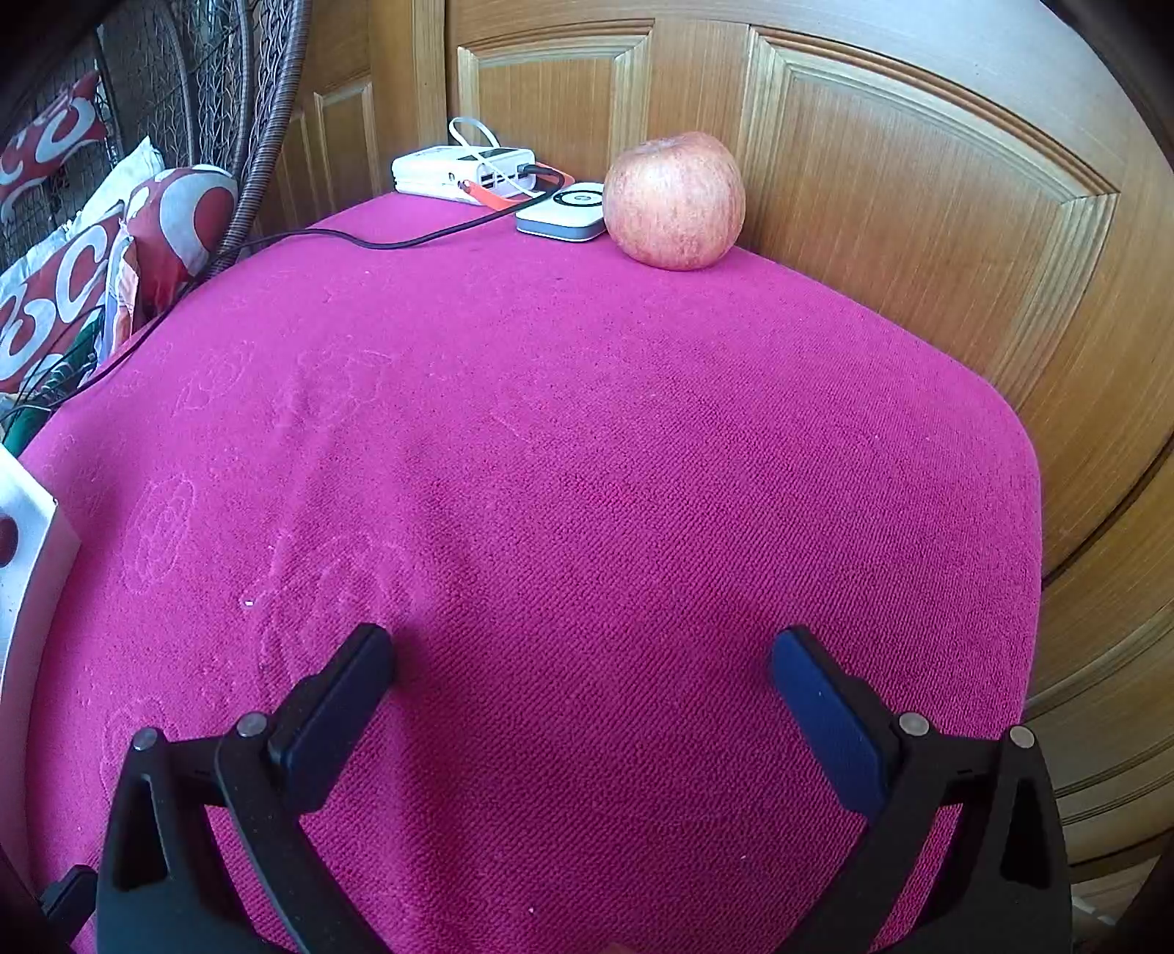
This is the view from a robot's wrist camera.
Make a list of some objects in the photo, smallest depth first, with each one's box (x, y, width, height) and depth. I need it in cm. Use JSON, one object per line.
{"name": "red apple", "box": [602, 131, 143, 139], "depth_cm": 19.1}
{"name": "small white device", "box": [515, 182, 90, 60], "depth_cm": 25.7}
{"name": "small white device", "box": [391, 145, 144, 59], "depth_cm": 31.1}

